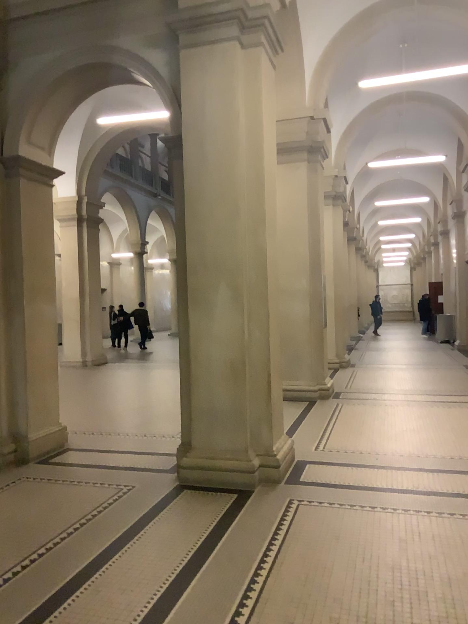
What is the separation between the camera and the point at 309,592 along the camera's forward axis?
283cm

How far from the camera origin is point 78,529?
12.2 ft

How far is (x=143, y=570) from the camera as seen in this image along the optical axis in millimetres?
3102

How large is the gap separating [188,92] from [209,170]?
30.4 inches

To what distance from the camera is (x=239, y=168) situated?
4.67 m

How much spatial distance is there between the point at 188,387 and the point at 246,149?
2245 millimetres

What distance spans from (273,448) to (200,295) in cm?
157

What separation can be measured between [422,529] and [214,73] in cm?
409

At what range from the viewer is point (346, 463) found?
189 inches

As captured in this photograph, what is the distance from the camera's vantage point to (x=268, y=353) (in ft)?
15.6

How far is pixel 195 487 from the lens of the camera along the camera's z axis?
4.48 meters

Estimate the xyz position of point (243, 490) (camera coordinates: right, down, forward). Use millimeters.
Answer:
(91, 1563, 4363)

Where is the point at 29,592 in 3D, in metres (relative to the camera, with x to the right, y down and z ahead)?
(-1.15, 1.62, 2.91)

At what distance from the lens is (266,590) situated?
2873 mm

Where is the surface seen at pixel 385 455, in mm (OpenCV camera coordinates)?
(1447, 1433, 4906)

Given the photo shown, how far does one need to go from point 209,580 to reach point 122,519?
1.12 metres

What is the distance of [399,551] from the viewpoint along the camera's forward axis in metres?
3.28

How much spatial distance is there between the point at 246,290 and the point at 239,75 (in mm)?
1992
